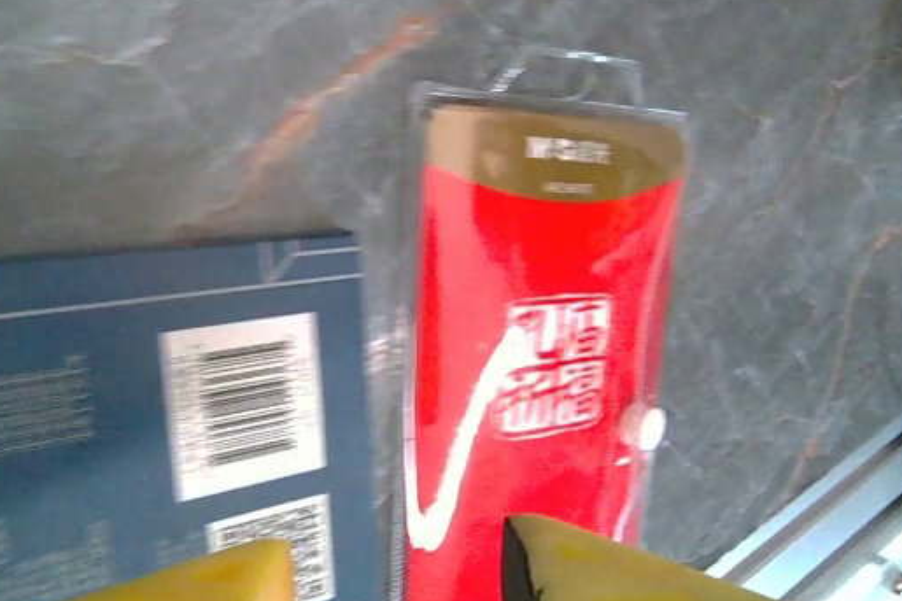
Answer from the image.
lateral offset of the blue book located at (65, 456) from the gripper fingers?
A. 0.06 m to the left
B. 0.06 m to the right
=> A
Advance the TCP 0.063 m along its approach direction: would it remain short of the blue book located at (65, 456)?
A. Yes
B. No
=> B
